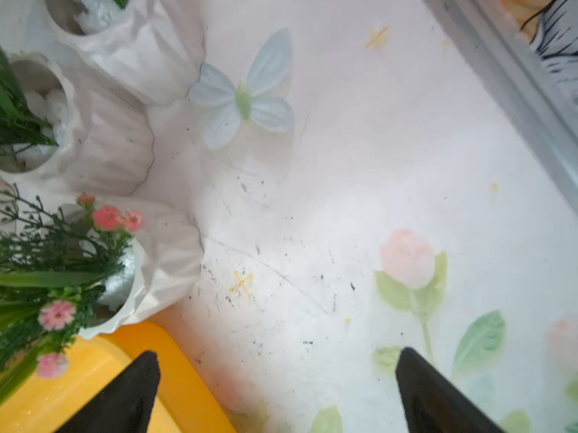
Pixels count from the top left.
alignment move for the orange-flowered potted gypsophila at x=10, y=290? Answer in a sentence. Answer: The end effector points straight at the orange-flowered potted gypsophila at x=10, y=290 after shifting 13 centimeters to the left and 0 centimeters up.
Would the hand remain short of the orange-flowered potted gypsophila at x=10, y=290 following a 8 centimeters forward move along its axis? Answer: no
